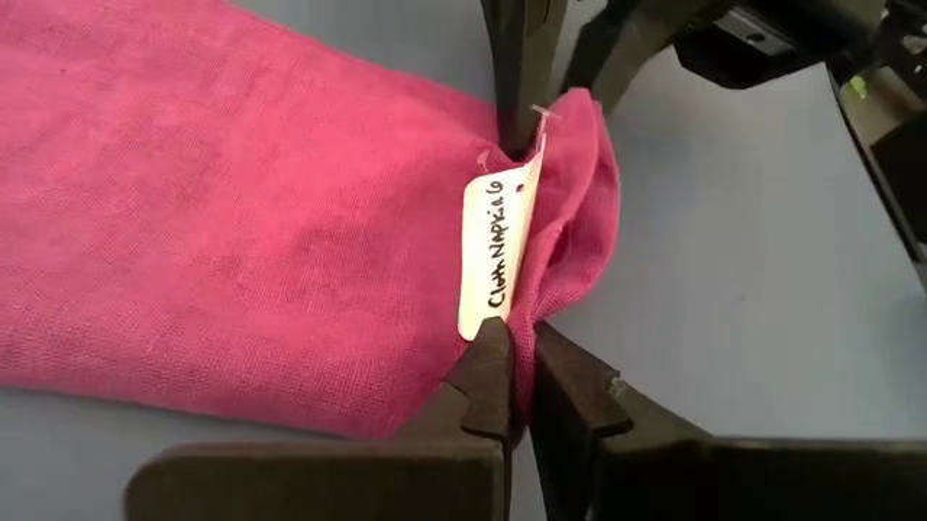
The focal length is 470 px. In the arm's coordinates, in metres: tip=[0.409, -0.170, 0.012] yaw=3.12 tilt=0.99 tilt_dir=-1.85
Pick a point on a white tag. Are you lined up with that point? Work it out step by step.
White tag: at (493, 252)
Going straight down, the gripper lands at: (484, 370)
Gap right in the picture ≈ -0.005 m
Gap up in the picture ≈ 0.022 m
Picture right, in the arm's axes = (cos(yaw), sin(yaw)) = (cos(3.12), sin(3.12)) = (-1.000, 0.022)
Picture up, in the arm's axes = (-sin(yaw), cos(yaw)) = (-0.022, -1.000)
Move = gap right * picture right + gap up * picture up = -0.005 * (-1.000, 0.022) + 0.022 * (-0.022, -1.000) = (0.005, -0.022) m
Goal = tip + move = (0.409, -0.170) + (0.005, -0.022) = (0.414, -0.192) m
Length of the move = sqrt(0.005^2 + (-0.022)^2) = 0.023 m
Lined up (within 0.02 m)? 0.023 >= 0.02, so no
